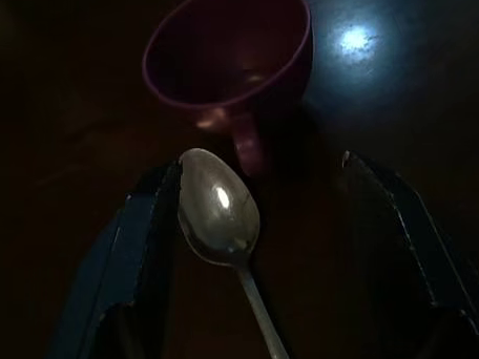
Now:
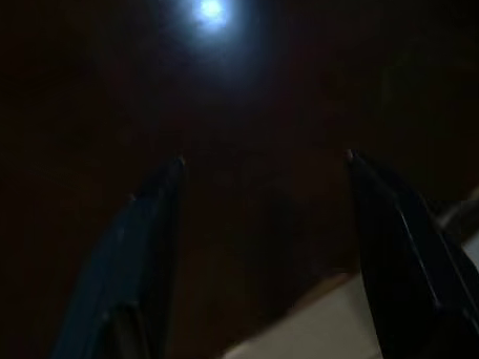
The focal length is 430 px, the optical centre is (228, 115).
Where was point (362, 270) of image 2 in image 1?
on the gripper
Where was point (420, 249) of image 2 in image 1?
on the gripper
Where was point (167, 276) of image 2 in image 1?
on the gripper
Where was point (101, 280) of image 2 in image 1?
on the gripper
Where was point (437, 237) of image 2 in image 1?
on the gripper
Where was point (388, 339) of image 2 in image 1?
on the gripper
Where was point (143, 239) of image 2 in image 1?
on the gripper
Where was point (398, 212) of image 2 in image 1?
on the gripper
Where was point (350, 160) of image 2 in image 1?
on the gripper
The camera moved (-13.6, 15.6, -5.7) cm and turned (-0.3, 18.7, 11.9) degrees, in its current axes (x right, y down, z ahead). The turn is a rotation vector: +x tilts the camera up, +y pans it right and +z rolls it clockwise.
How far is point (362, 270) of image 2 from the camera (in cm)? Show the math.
In image 1: it moves with the camera, so can't triangulate
Depth by eye ≈ 9.5 cm
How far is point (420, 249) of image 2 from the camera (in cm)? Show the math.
In image 1: it moves with the camera, so can't triangulate
Depth by eye ≈ 7.3 cm
